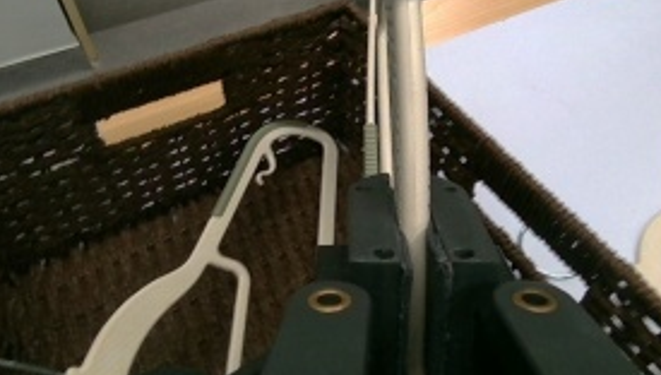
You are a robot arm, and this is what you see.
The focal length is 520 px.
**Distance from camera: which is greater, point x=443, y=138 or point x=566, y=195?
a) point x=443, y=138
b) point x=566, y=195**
b

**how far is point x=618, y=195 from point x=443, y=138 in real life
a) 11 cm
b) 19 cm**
b

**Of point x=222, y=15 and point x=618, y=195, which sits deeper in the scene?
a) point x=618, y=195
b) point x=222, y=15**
b

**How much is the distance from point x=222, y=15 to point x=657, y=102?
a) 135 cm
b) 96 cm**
a

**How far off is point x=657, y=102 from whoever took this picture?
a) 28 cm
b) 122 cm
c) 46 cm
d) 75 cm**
c

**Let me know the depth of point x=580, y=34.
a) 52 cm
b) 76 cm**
a

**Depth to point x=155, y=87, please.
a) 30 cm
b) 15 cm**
a

